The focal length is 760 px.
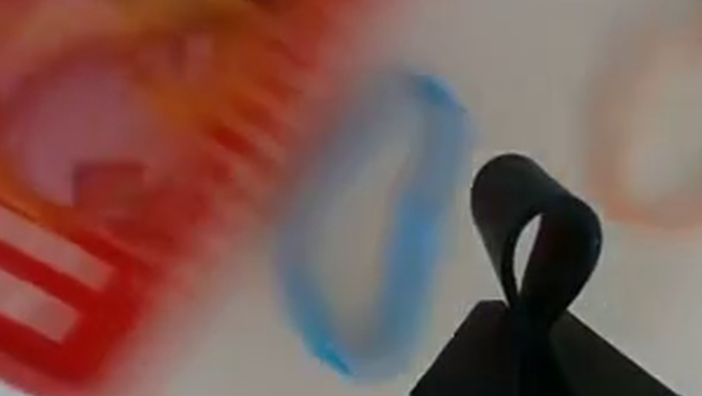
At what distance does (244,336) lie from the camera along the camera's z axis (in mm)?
190

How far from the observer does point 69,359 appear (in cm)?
18.5

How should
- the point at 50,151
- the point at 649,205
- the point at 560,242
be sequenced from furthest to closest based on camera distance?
the point at 649,205
the point at 50,151
the point at 560,242

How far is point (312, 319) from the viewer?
19.2cm

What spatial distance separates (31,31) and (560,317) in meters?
0.134

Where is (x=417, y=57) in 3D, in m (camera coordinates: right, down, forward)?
(0.017, -0.035, 0.188)

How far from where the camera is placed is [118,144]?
179mm

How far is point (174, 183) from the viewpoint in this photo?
18.2 centimetres

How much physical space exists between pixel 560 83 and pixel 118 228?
114 mm

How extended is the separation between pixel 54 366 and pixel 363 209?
0.081 m

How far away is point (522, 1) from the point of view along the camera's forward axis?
0.189 metres

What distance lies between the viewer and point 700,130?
200mm

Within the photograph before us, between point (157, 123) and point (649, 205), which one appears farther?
point (649, 205)

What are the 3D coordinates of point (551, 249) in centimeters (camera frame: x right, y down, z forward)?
(2.8, 0.7, 10.5)

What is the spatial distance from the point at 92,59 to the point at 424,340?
4.10 inches

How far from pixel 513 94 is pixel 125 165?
9.5cm

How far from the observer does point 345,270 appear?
0.192 m

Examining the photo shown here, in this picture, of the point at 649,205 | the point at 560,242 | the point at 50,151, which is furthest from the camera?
the point at 649,205

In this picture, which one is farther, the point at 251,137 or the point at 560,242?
the point at 251,137

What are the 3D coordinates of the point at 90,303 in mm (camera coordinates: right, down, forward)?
(-60, 25, 184)

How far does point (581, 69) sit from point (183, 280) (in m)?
0.113

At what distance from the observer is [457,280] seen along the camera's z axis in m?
0.196
